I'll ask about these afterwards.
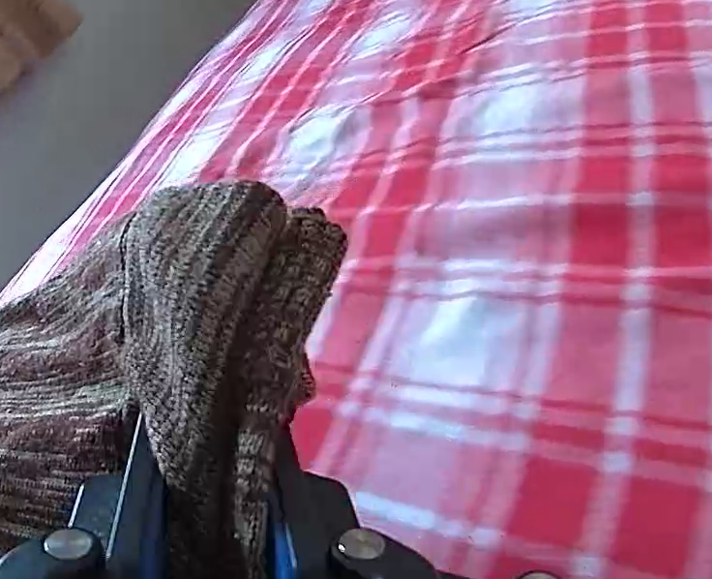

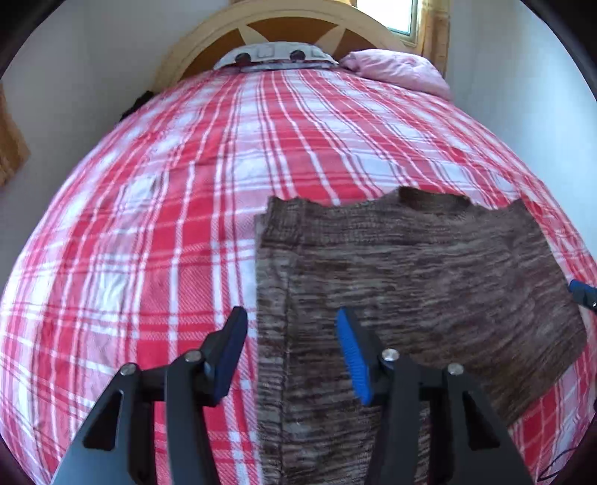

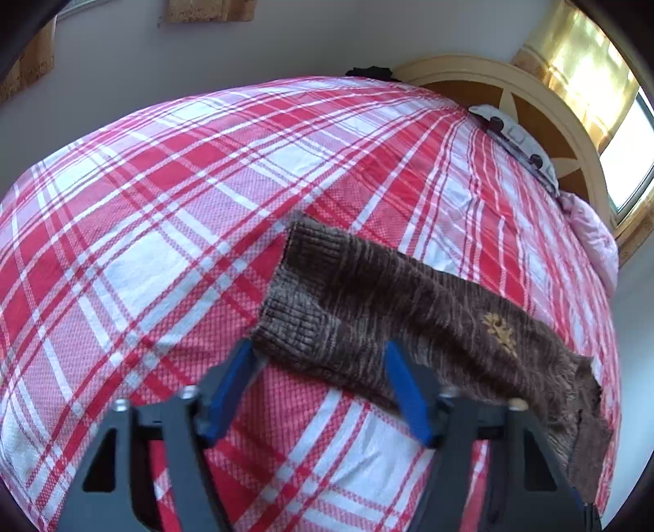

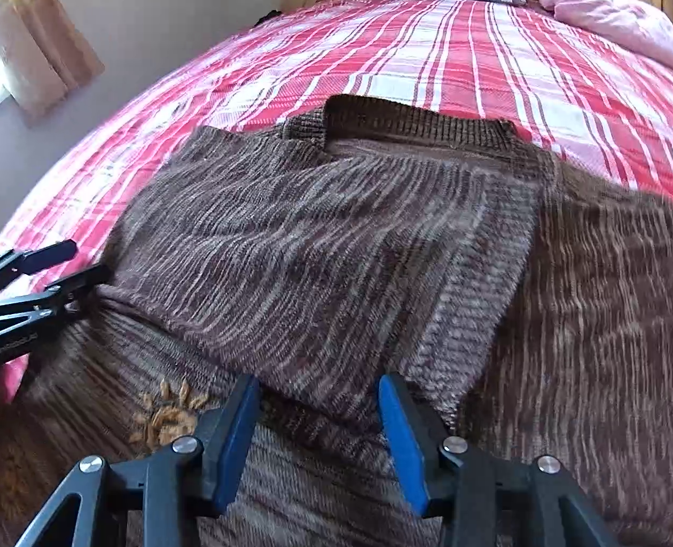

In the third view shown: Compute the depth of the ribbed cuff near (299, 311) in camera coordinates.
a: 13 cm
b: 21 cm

a

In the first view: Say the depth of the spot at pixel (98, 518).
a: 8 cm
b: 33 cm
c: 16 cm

a

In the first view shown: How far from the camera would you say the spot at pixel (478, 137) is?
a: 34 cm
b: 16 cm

a

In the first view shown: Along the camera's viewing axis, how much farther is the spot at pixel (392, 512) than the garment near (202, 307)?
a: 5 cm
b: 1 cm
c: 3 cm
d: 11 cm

d

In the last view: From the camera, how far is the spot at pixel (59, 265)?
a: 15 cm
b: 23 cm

b

